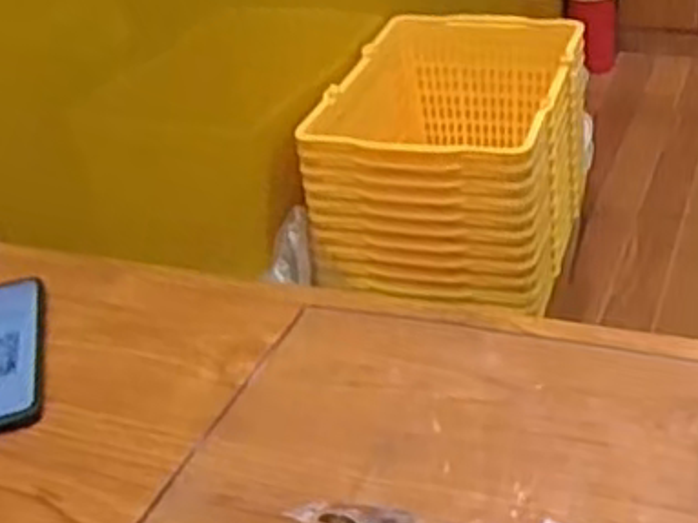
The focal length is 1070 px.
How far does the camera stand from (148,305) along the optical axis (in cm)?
81.7

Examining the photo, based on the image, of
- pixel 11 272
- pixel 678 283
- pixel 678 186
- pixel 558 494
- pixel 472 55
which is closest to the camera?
pixel 558 494

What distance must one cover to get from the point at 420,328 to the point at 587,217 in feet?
4.862

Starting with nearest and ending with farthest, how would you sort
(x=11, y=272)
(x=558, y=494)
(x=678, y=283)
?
(x=558, y=494) → (x=11, y=272) → (x=678, y=283)

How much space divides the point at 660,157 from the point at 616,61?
47.8 centimetres

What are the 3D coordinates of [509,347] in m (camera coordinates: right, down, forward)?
(0.109, 0.058, 0.727)

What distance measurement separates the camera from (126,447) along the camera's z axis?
27.21 inches

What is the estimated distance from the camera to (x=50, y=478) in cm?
67.8

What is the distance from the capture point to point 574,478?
23.24 inches

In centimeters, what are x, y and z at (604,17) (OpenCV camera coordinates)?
(66.0, -63.2, 269.6)

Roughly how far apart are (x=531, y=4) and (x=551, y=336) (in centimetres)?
202.7

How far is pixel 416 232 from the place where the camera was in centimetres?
138.7

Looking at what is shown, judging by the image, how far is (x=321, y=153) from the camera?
1368 millimetres

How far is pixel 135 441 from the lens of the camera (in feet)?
2.284

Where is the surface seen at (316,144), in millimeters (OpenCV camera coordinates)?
(-40, -148, 1366)

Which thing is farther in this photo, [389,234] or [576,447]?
[389,234]

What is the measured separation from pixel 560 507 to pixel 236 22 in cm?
172.8

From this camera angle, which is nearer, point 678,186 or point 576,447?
point 576,447

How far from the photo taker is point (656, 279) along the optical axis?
1.988 metres

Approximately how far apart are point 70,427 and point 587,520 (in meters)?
0.341

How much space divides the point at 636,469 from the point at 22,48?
141.5cm

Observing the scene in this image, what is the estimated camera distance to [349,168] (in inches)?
53.90

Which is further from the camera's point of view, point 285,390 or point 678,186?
point 678,186
